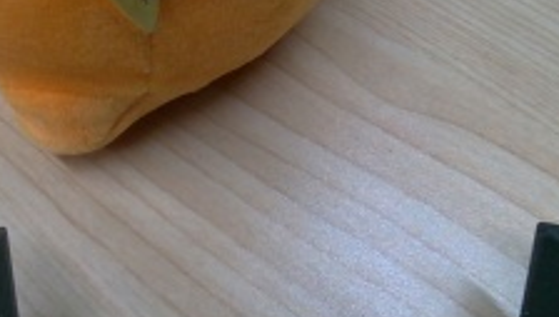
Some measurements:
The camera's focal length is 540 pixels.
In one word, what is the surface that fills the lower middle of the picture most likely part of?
Table
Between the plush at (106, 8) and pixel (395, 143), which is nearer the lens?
The plush at (106, 8).
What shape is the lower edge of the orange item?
It is curved, with a rounded bulge on the left.
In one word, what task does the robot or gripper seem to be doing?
Grasping
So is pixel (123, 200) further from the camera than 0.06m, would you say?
Yes.
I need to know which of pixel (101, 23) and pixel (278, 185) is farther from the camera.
Pixel (278, 185).
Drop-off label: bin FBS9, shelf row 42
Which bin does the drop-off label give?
Bin FBS9
